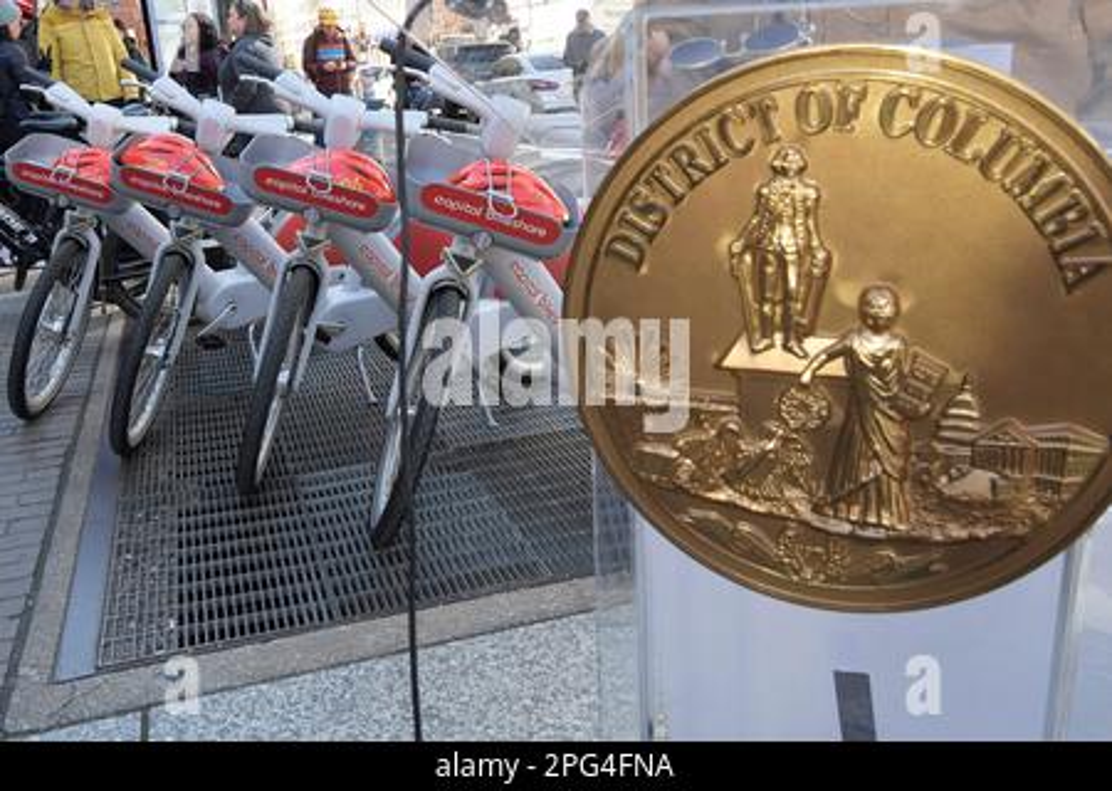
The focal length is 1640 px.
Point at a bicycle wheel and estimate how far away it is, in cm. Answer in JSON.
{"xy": [421, 423], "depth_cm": 386.3}
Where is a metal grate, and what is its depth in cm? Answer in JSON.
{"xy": [322, 510], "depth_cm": 435.1}
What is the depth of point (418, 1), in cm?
242.3
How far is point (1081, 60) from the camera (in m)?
2.268
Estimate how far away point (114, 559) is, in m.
4.114
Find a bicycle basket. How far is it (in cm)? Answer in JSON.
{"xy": [488, 198], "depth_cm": 377.4}
